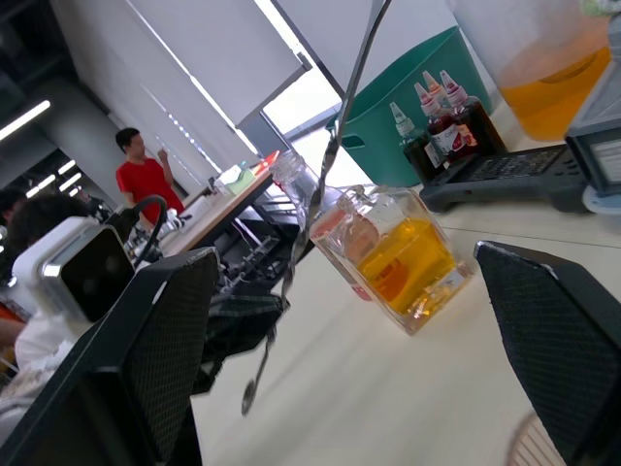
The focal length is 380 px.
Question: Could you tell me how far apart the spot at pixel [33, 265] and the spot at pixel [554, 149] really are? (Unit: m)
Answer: 0.454

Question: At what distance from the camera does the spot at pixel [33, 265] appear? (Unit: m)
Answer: 0.176

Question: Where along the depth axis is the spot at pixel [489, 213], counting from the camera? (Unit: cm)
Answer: 43.4

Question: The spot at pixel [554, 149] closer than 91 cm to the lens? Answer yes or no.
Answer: yes

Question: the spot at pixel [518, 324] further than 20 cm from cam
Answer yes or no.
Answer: no

